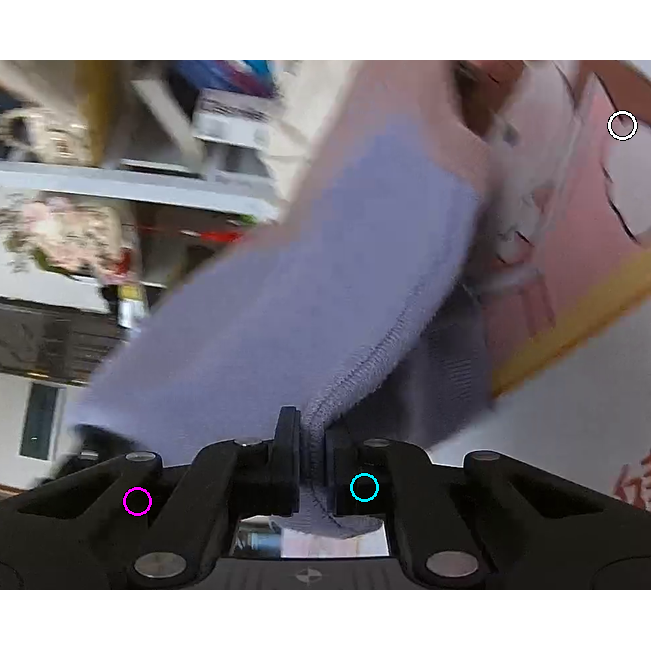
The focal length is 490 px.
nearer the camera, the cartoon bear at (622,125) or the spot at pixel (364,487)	The spot at pixel (364,487)
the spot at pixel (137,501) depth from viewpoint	76 mm
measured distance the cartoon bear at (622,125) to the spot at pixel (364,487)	159 mm
